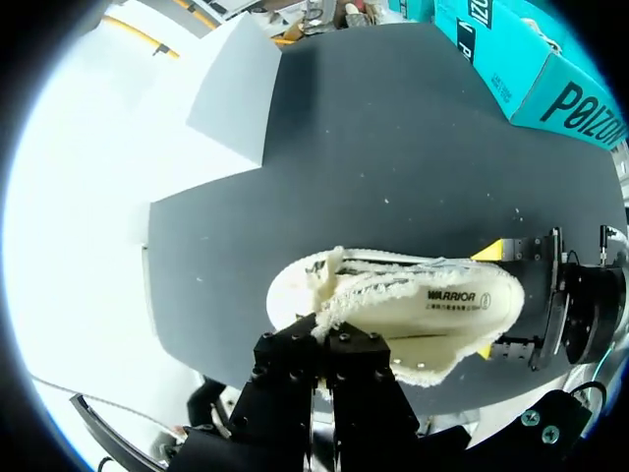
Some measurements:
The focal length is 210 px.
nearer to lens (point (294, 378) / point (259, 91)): point (294, 378)
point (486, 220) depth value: 0.178 meters
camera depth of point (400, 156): 0.216 meters
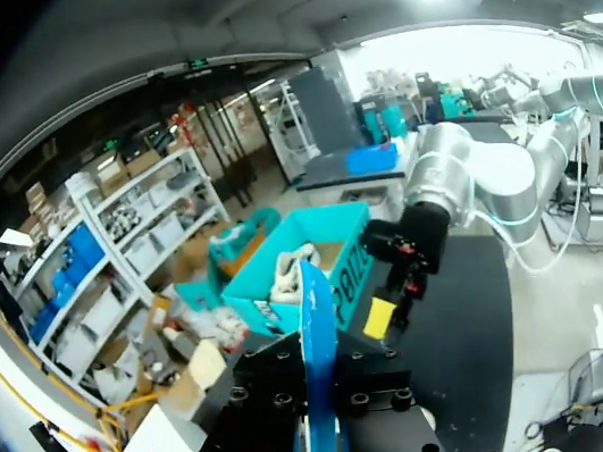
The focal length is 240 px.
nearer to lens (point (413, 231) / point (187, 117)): point (413, 231)
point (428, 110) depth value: 4.286 meters
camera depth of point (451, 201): 0.278 meters
